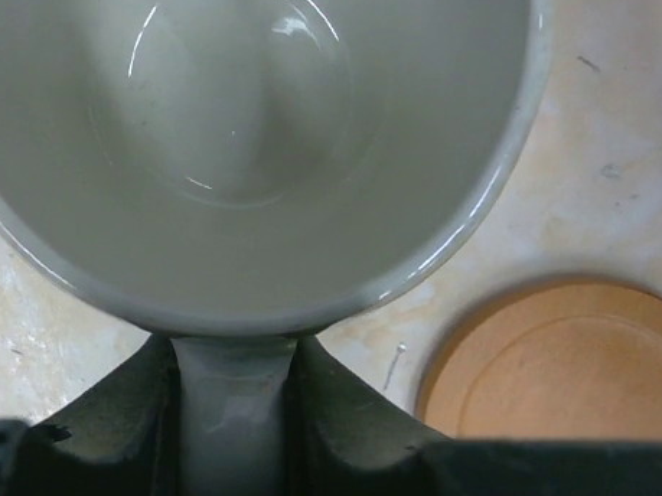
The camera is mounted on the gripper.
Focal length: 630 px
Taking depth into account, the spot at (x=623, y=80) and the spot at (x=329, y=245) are 4.4 in apart.
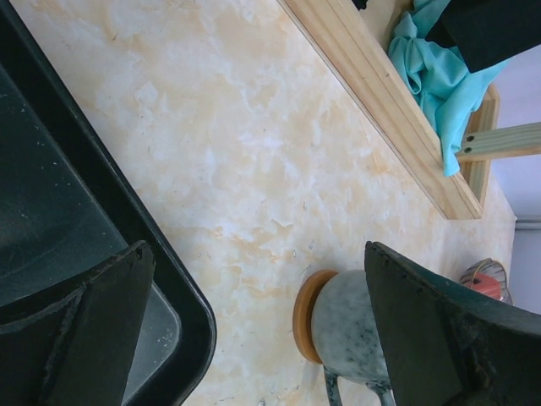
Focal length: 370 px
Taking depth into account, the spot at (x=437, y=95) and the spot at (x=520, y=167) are 16.5 in apart.
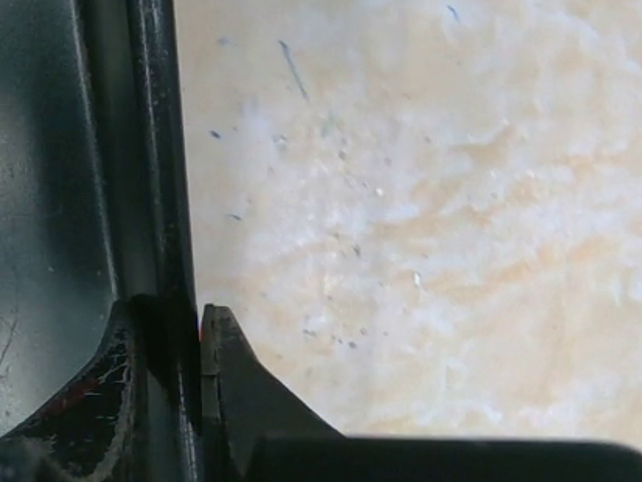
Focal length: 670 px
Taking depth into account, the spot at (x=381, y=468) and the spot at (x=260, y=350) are 10.2 in apart.
